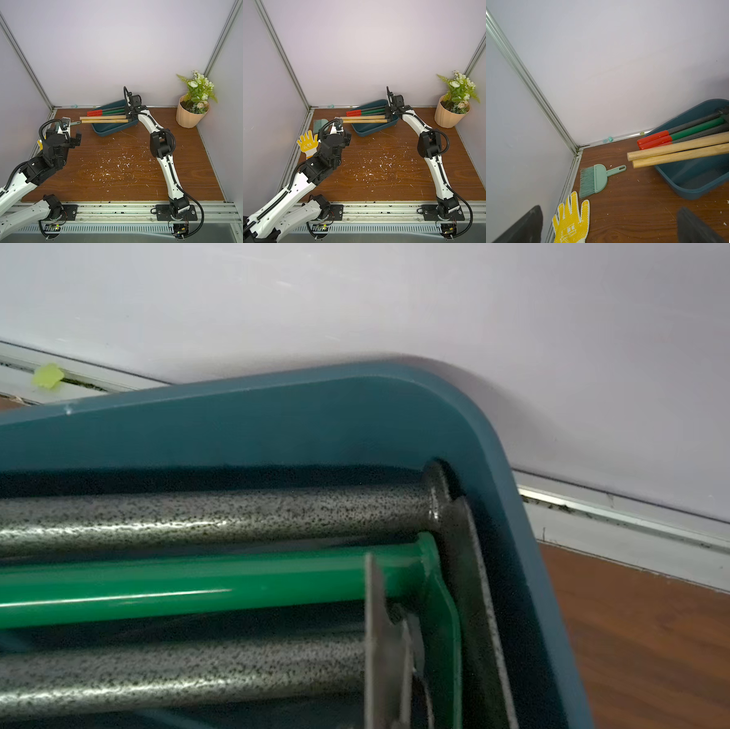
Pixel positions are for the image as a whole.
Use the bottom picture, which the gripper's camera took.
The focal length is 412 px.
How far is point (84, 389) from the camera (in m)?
0.272
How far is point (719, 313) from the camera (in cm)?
12.5
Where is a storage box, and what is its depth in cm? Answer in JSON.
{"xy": [262, 399], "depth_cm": 17.0}
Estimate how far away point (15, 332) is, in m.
0.263
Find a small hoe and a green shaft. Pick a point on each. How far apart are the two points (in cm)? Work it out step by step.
Small hoe: at (71, 682), depth ≈ 14.3 cm
Green shaft: at (71, 593), depth ≈ 15.5 cm
Offset in the image plane ≈ 2.8 cm
Depth offset = 15.5 − 14.3 = 1.2 cm
Total distance = √(offset in the image plane² + depth offset²) = √(2.8² + 1.2²) = 3.0 cm
